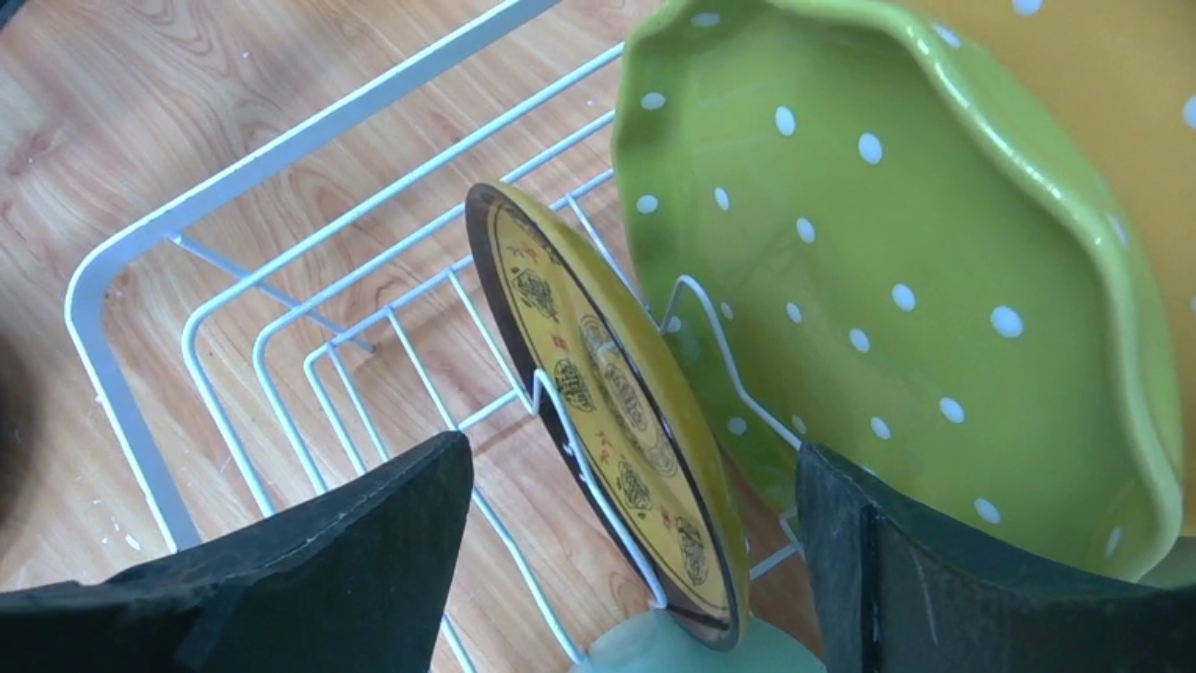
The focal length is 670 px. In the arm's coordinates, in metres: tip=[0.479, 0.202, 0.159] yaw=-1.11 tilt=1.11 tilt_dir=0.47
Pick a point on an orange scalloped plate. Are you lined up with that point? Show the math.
Orange scalloped plate: pixel (1145, 141)
Going straight down, the gripper lands at: (643, 472)
Gap right in the image ≈ 0.109 m
Gap up in the image ≈ 0.062 m
Image right, in the arm's axes = (cos(yaw), sin(yaw)) = (cos(-1.11), sin(-1.11)) = (0.445, -0.896)
Image up, in the arm's axes = (-sin(yaw), cos(yaw)) = (0.896, 0.445)
Move = gap right × image right + gap up × image up = 0.109 × (0.445, -0.896) + 0.062 × (0.896, 0.445) = (0.104, -0.070) m
New position = tip + move = (0.479, 0.202) + (0.104, -0.070) = (0.583, 0.132) m
Length of the move = √(0.104² + (-0.070)²) = 0.125 m
Lined up (within 0.02 m)? 0.125 ≥ 0.02, so no
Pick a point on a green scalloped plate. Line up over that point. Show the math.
Green scalloped plate: pixel (878, 249)
Going straight down, the gripper lands at: (643, 472)
Gap right in the image ≈ 0.058 m
Gap up in the image ≈ 0.048 m
Image right, in the arm's axes = (cos(yaw), sin(yaw)) = (cos(-1.11), sin(-1.11)) = (0.445, -0.896)
Image up, in the arm's axes = (-sin(yaw), cos(yaw)) = (0.896, 0.445)
Move = gap right × image right + gap up × image up = 0.058 × (0.445, -0.896) + 0.048 × (0.896, 0.445) = (0.069, -0.031) m
New position = tip + move = (0.479, 0.202) + (0.069, -0.031) = (0.548, 0.171) m
Length of the move = √(0.069² + (-0.031)²) = 0.076 m
Lined up before the move (within 0.02 m)? 0.076 ≥ 0.02, so no
